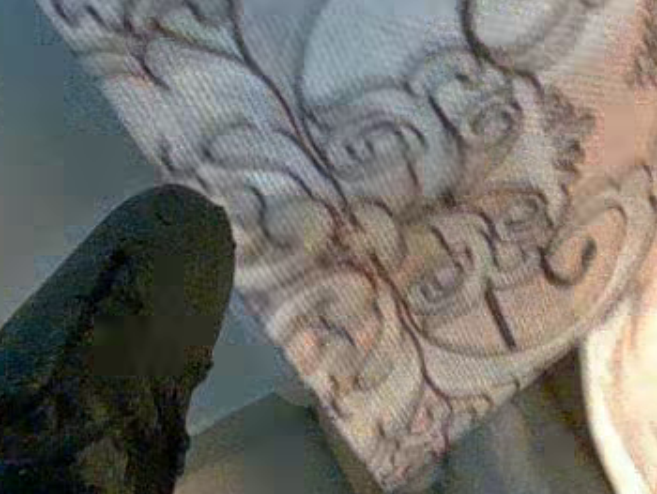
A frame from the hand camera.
The distance from the camera to the patterned pillow at (443, 92) is 0.161 m.
The distance from the camera to the surface at (393, 459) is 0.201 m.
The distance from the camera to the surface at (652, 429) is 0.238 m.
The distance from the camera to the surface at (261, 15) is 0.147 m.
The distance from the camera to the surface at (656, 432) is 0.238 m.
The distance from the camera to the surface at (509, 173) is 0.178 m.
The depth at the surface at (76, 374) is 0.069 m.
